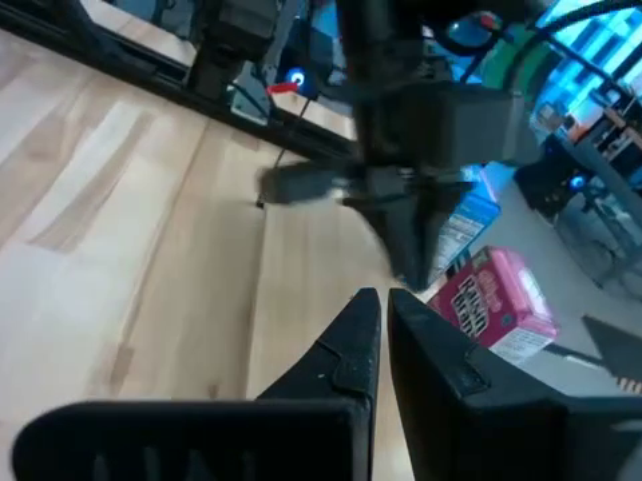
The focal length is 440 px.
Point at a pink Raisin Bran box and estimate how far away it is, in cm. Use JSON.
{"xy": [491, 301], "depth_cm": 31.3}
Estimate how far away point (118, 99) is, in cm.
50.5
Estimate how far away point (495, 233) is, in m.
2.77
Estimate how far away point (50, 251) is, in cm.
33.6
